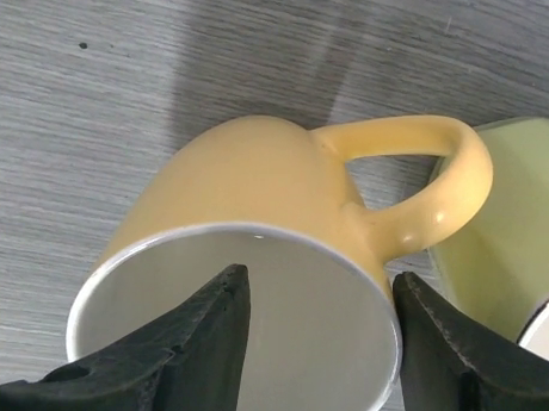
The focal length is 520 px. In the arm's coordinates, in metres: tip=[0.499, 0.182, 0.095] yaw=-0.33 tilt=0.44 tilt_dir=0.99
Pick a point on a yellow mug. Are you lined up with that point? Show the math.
Yellow mug: pixel (248, 203)
Where the gripper would land: (299, 176)
Error right in the image ≈ -0.018 m
Error up in the image ≈ 0.033 m, ignoring height (the point only appears below the landing spot because of the viewpoint)
Image right, in the arm's axes = (cos(yaw), sin(yaw)) = (cos(-0.33), sin(-0.33)) = (0.946, -0.324)
Image up, in the arm's axes = (-sin(yaw), cos(yaw)) = (0.324, 0.946)
Move = error right × image right + error up × image up = -0.018 × (0.946, -0.324) + 0.033 × (0.324, 0.946) = (-0.006, 0.037) m
Target = tip + move = (0.499, 0.182) + (-0.006, 0.037) = (0.493, 0.219) m
Distance to move = √((-0.006)² + 0.037²) = 0.037 m
Lined up (within 0.02 m)? 0.037 ≥ 0.02, so no
